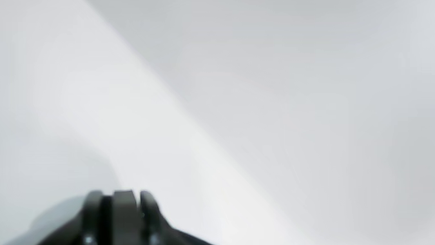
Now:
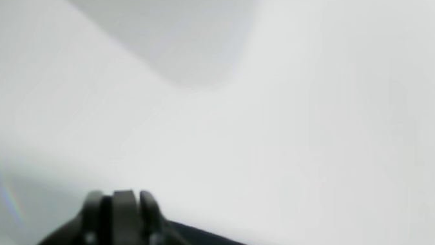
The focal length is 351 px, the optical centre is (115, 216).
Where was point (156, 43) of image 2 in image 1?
[277, 144]
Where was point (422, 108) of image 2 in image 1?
out of view
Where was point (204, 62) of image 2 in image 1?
[367, 194]
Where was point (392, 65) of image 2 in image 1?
out of view
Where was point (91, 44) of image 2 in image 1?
[154, 133]
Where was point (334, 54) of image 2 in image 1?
out of view
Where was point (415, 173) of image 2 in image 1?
out of view
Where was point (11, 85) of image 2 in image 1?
out of view
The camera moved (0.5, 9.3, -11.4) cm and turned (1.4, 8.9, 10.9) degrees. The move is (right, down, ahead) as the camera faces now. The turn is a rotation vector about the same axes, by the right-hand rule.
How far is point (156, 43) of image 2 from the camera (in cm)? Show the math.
Same point in image 1: (277, 144)
Lens distortion: small
With the camera's turn undone = (277, 144) rotated by (-1.4, -8.9, -10.9) degrees = (200, 134)
Parallax in y = 134 - 43 = 91 px
Pixels from centre = 134 - 216 = -82 px
Depth = (focal length × move down - pixels from centre × move ahead) / parallax = (351 × 9.3 - (-82) × (-11.4)) / 91 = (3264.3 - 934.8) / 91 = 2329.5 / 91 = 25.6 cm
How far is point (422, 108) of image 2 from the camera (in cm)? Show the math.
Same point in image 1: out of view, so can't triangulate
Depth ≈ 28.3 cm
